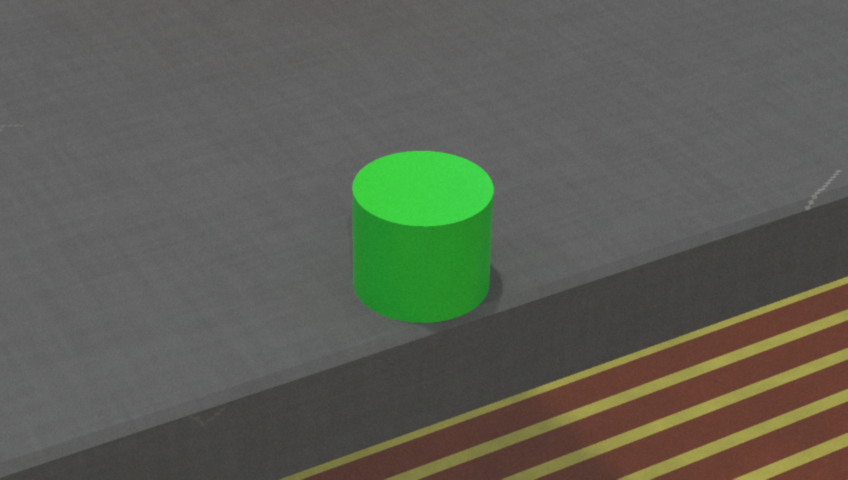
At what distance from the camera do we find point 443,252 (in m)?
0.369

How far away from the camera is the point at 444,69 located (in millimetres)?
476

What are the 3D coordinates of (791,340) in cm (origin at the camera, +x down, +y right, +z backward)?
(10.1, 36.8, -172.5)

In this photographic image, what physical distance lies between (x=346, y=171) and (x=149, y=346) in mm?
83

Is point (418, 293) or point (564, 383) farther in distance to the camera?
point (564, 383)

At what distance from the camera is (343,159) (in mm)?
435

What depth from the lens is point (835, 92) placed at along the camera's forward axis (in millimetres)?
468

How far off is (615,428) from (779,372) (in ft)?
0.623

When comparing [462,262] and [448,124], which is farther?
[448,124]

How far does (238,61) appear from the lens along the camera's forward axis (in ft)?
1.567

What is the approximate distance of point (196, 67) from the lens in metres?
0.474

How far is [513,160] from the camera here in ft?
1.431

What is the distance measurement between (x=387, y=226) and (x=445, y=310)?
0.025 m

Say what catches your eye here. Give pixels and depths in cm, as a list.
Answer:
- cylinder (422, 236): 36.6 cm

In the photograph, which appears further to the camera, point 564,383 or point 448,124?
point 564,383

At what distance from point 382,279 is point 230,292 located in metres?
0.037

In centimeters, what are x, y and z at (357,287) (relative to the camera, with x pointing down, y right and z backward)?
(1.1, -1.5, -38.5)

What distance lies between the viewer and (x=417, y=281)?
372 mm
